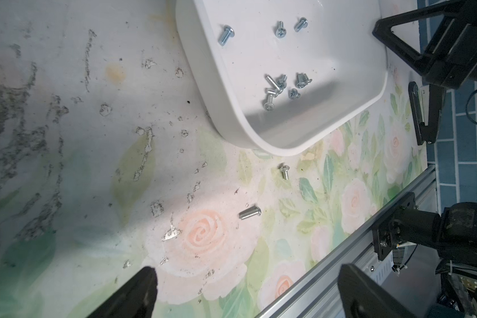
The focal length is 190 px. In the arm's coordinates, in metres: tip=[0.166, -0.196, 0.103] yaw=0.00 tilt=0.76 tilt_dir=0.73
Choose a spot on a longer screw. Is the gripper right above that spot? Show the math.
Longer screw: at (228, 32)
Where the gripper would land: (189, 219)
Offset right in the picture ≈ 0.035 m
Offset up in the picture ≈ 0.163 m
Picture right, in the arm's axes = (cos(yaw), sin(yaw)) = (cos(0.00), sin(0.00)) = (1.000, 0.000)
Picture up, in the arm's axes = (-sin(yaw), cos(yaw)) = (0.000, 1.000)
Move = offset right × picture right + offset up × picture up = 0.035 × (1.000, 0.000) + 0.163 × (0.000, 1.000) = (0.035, 0.163) m
Goal = tip + move = (0.166, -0.196) + (0.035, 0.163) = (0.201, -0.033) m
Length of the move = √(0.035² + 0.163²) = 0.167 m
Lined up (within 0.02 m)? 0.167 ≥ 0.02, so no
